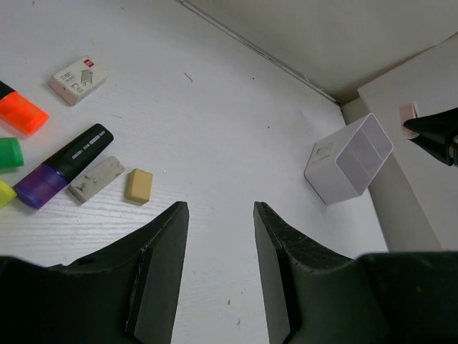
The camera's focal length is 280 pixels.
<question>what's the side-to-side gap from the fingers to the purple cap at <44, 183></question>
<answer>I'd say 14.9 centimetres left.</answer>
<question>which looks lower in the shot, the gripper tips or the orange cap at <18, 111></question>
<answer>In the shot, the gripper tips appear lower than the orange cap at <18, 111>.</answer>
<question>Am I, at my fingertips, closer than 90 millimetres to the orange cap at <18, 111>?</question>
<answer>Nope</answer>
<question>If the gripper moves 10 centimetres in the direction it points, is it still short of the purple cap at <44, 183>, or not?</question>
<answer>Nope</answer>
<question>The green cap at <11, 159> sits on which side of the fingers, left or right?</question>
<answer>That's left.</answer>
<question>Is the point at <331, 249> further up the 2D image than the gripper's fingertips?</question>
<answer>Nope.</answer>
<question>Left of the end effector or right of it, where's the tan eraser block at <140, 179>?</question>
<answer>Going by the photo, left.</answer>
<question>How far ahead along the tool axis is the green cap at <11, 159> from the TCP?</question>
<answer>Close to 6.9 centimetres.</answer>
